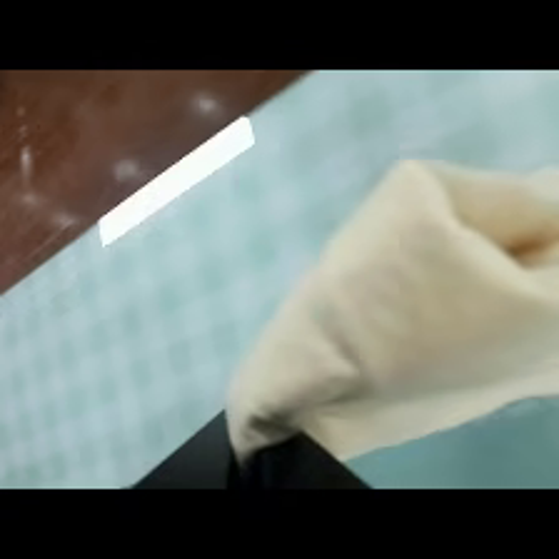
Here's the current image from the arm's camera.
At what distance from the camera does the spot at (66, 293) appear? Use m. Close to 0.853 m.
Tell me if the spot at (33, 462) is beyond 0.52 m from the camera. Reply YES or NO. YES
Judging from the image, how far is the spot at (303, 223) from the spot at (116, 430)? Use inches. 15.4 in or so.
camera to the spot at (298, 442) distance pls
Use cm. Close to 16.4 cm.
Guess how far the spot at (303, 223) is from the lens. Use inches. Around 23.8 in.
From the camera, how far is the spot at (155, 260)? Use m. The camera is 0.735 m from the spot at (155, 260).
